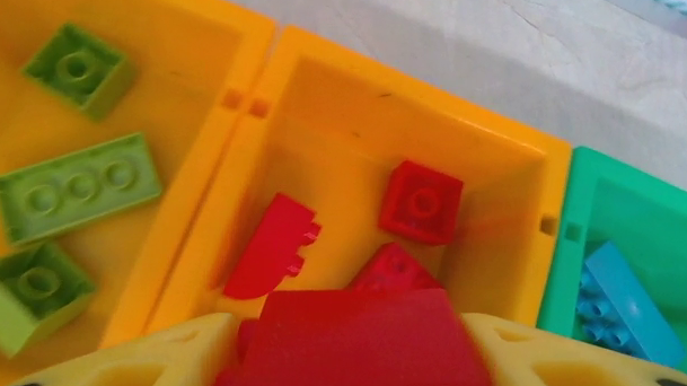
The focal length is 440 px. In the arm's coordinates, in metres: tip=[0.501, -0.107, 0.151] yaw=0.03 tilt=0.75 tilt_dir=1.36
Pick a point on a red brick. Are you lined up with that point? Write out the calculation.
Red brick: pixel (355, 360)
Spot straight below the gripper: (347, 337)
Gap right in the picture ≈ -0.004 m
Gap up in the picture ≈ -0.001 m
Picture right, in the arm's axes = (cos(yaw), sin(yaw)) = (cos(0.03), sin(0.03)) = (1.000, 0.030)
Picture up, in the arm's axes = (-sin(yaw), cos(yaw)) = (-0.030, 1.000)
Move = gap right * picture right + gap up * picture up = -0.004 * (1.000, 0.030) + (-0.001) * (-0.030, 1.000) = (-0.004, -0.001) m
New position = tip + move = (0.501, -0.107) + (-0.004, -0.001) = (0.497, -0.108) m
Length of the move = sqrt((-0.004)^2 + (-0.001)^2) = 0.004 m
Lined up (within 0.02 m)? 0.004 < 0.02, so yes
